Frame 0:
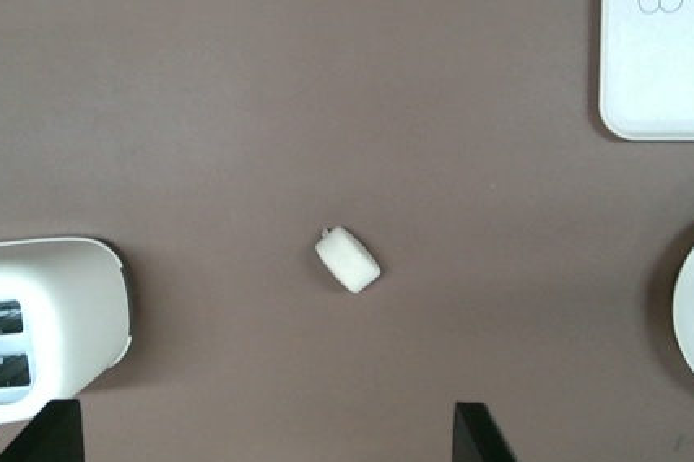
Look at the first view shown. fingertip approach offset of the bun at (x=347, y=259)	43 cm
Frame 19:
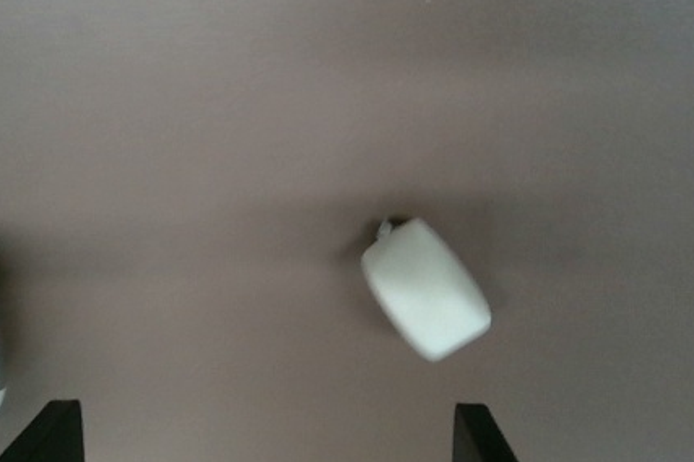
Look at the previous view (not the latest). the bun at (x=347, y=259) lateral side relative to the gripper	right
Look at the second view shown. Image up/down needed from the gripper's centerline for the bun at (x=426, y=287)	up
